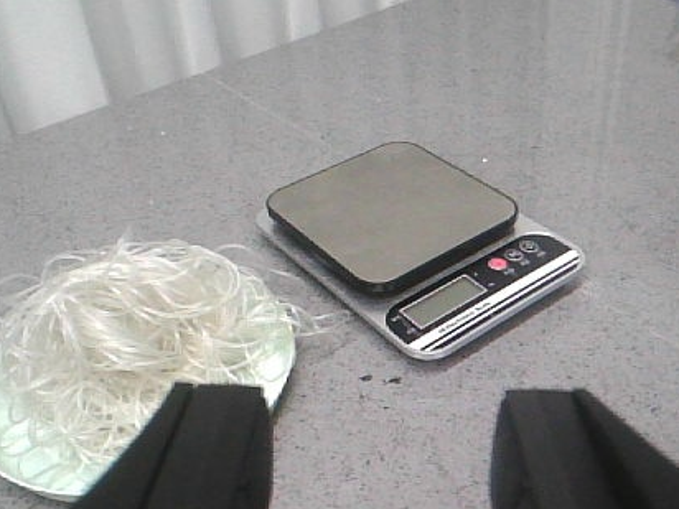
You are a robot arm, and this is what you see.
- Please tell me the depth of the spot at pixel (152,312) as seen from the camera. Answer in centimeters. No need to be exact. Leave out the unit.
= 43
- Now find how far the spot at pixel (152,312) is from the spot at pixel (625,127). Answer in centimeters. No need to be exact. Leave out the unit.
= 45
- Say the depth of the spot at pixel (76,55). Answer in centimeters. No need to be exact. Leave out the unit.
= 78
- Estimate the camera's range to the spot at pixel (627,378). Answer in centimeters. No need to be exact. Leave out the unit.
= 46
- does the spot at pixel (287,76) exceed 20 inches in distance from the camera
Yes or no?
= yes
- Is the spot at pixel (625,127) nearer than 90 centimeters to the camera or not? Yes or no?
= yes
